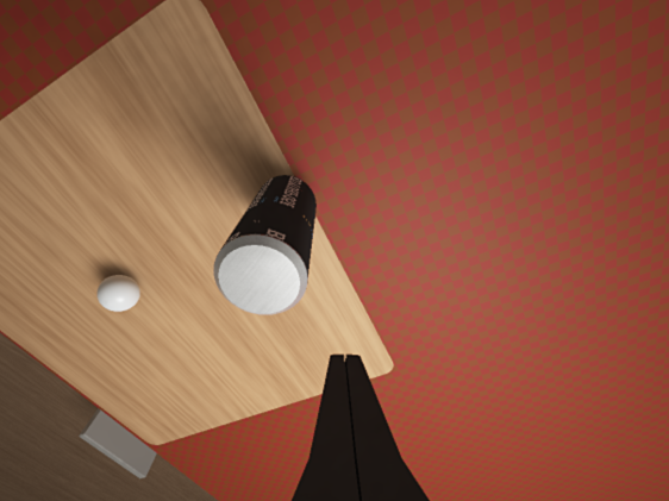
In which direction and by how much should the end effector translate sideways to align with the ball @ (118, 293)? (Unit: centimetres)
20.6 cm left
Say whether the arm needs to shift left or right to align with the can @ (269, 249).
left
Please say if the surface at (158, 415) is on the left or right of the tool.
left
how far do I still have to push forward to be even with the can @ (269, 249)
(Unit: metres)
0.057 m
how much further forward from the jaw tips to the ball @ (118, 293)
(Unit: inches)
6.5 in
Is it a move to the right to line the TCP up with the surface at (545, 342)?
yep
